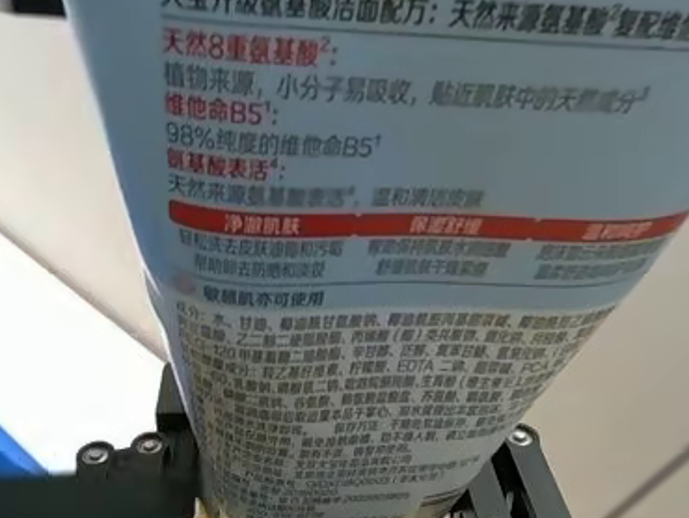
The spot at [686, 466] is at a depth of 45 cm.
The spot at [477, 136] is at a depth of 7 cm.
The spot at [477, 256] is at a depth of 8 cm.
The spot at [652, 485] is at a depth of 46 cm.
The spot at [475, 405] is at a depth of 10 cm.
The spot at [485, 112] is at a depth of 7 cm.
